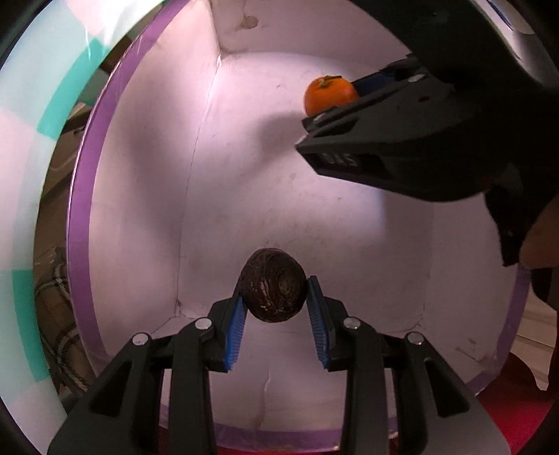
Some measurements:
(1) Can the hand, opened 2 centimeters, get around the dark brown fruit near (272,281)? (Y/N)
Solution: N
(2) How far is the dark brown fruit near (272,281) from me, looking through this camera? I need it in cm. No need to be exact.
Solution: roughly 10 centimeters
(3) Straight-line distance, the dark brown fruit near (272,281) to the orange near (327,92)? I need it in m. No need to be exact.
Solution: roughly 0.12 meters
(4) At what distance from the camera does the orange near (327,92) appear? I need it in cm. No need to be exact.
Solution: roughly 12 centimeters
